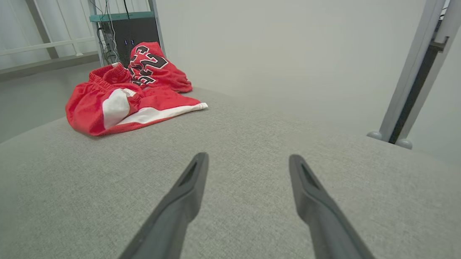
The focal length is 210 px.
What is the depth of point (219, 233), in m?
0.180
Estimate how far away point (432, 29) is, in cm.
43.1
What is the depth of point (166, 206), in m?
0.073
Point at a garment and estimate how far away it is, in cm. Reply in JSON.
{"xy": [127, 99], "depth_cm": 34.5}
